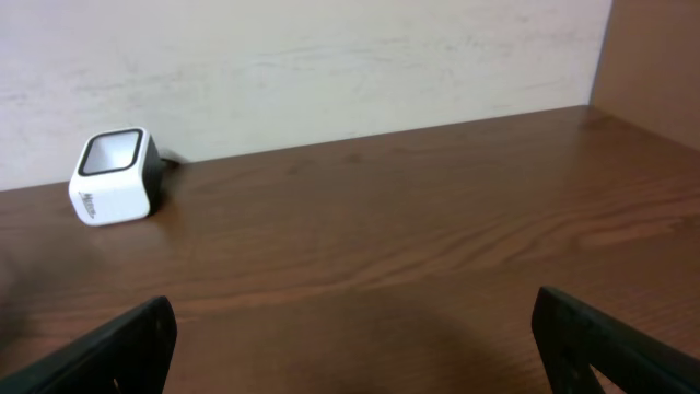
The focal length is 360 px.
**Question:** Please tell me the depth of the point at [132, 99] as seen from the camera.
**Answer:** Around 0.536 m

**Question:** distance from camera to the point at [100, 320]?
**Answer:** Around 0.318 m

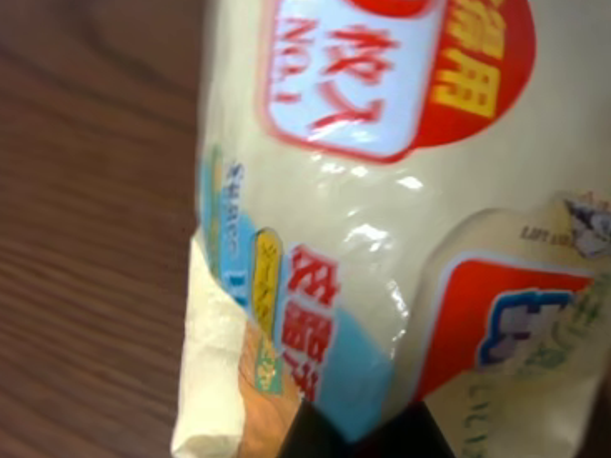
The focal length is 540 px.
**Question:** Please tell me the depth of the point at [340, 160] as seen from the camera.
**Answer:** Around 0.071 m

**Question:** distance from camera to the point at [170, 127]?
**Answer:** Around 0.231 m

